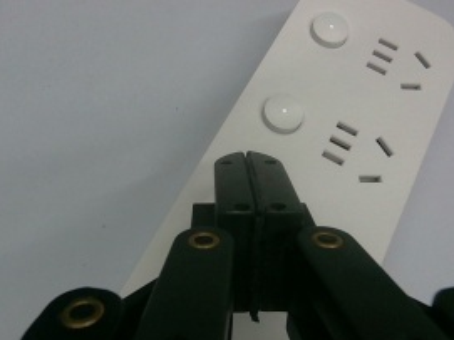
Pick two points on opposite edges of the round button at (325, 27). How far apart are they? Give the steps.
Real size ≈ 1.4 cm
Edge pixels: (314, 22), (345, 38)
Apparent size = √((345 - 314)² + (38 - 22)²) = 35 px
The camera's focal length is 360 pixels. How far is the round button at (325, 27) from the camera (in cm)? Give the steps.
Depth = focal length × real size / apparent size = 360 × 1.4 / 35 = 14.4 cm
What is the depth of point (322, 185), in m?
0.122
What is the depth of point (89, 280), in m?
0.138
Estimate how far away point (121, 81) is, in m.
0.164
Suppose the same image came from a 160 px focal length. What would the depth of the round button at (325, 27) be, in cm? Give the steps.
Depth = focal length × real size / apparent size = 160 × 1.4 / 35 = 6.4 cm
